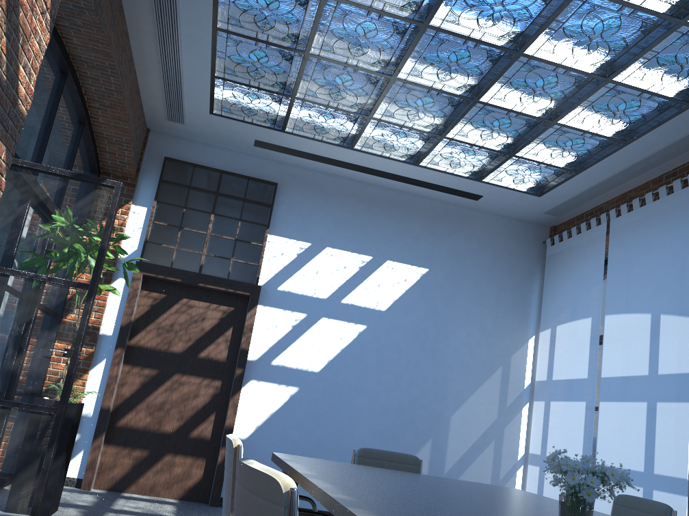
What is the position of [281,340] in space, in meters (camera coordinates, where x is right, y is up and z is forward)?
(-0.72, -0.95, 6.94)

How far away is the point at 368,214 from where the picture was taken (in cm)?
753

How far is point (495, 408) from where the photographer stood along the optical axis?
735 centimetres

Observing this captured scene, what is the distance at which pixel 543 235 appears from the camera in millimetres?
8036

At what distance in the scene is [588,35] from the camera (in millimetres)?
4399

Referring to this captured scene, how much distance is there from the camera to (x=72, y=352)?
3.96 metres

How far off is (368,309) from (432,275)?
0.94 metres

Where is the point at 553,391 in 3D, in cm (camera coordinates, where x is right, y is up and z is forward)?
(244, -155, 700)

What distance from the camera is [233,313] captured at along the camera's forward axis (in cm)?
694

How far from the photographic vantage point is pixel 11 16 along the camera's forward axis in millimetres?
2852

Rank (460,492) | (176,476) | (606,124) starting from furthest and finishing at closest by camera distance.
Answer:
(176,476) > (606,124) > (460,492)

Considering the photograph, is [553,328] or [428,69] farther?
[553,328]

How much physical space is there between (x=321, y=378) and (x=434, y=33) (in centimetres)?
396

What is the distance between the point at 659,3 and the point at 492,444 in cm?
508

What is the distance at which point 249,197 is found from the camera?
23.6 feet

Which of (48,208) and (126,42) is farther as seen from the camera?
(126,42)

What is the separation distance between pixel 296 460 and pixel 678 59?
3.92 metres

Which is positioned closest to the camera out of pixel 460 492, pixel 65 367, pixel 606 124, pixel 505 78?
pixel 460 492

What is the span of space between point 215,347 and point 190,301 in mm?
598

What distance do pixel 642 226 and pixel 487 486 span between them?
11.4 feet

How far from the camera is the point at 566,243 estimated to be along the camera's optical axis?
7445 mm

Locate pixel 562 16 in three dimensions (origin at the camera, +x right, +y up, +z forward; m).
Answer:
(1.51, 1.67, 4.26)
